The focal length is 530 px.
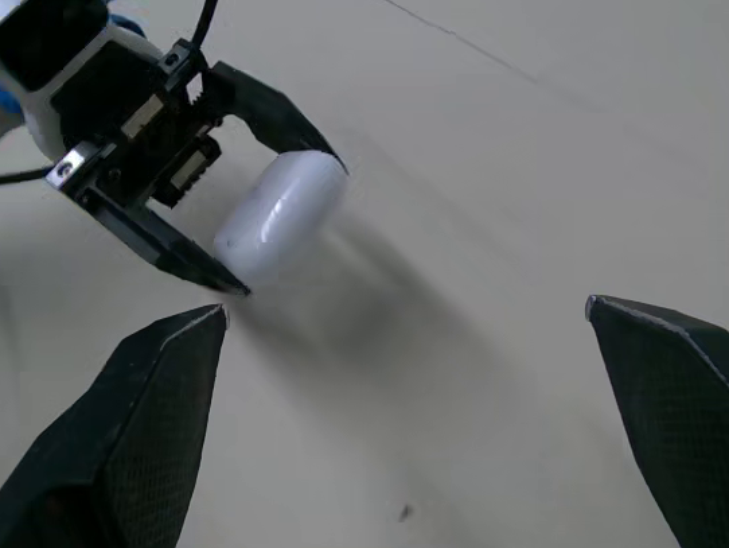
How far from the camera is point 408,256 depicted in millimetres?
266

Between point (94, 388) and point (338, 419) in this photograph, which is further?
point (338, 419)

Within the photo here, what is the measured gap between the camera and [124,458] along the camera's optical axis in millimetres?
61

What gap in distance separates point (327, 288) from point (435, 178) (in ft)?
0.287

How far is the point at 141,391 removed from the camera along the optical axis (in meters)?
0.066

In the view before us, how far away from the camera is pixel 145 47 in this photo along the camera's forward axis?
0.203 metres

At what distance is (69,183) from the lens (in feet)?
0.587

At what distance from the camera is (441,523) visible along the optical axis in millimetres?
185

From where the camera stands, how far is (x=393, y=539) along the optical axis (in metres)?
0.188

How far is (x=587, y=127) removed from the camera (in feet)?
0.944

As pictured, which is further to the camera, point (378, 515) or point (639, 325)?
point (378, 515)

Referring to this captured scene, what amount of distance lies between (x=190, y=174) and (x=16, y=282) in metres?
0.175

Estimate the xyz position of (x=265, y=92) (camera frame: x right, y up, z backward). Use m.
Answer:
(-0.039, 0.072, -0.207)

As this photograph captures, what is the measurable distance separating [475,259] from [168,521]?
204mm

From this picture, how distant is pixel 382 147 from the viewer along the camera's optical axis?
315mm

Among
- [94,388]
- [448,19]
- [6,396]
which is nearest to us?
[94,388]

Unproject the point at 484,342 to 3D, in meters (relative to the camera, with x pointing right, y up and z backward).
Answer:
(0.052, -0.030, -0.228)

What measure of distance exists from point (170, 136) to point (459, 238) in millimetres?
142

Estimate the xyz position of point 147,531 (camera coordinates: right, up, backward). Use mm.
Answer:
(-27, -32, -66)

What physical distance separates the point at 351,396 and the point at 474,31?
0.914 ft

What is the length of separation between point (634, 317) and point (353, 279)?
0.187 m

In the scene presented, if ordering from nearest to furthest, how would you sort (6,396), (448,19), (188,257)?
(188,257) < (6,396) < (448,19)

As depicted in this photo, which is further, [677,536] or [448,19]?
[448,19]
